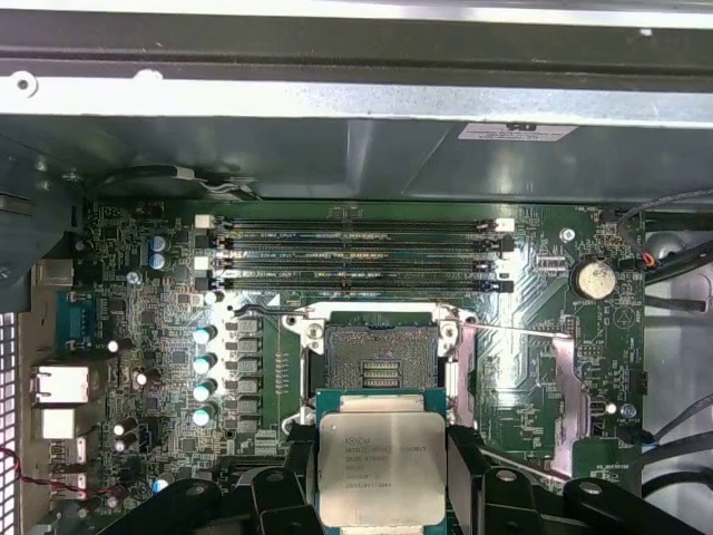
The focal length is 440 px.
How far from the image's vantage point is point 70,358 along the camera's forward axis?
0.213 metres

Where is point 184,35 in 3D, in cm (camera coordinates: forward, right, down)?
(8.1, -3.2, -4.4)

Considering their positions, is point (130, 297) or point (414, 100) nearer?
point (414, 100)

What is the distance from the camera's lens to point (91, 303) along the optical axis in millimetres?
229

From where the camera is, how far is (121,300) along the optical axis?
0.230 meters

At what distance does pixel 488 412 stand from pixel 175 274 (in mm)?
182

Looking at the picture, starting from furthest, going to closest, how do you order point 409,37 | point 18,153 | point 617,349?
point 617,349, point 18,153, point 409,37

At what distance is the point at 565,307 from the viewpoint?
0.237m

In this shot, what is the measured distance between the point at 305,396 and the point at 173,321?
80mm

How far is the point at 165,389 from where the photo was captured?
23.2 centimetres

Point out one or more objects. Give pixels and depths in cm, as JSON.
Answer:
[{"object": "socket", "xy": [384, 354], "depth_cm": 23.2}, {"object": "cpu", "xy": [381, 469], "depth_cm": 14.9}, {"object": "motherboard", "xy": [146, 280], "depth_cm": 23.1}]

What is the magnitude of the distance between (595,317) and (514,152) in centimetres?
13.6

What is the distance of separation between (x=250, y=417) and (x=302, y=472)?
0.386ft

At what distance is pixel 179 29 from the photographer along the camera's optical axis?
0.266 feet

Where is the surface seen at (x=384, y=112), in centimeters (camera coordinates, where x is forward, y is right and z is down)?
(8.4, 0.6, -3.1)

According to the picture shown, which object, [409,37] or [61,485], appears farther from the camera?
[61,485]

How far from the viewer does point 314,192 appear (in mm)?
217

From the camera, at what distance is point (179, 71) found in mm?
82
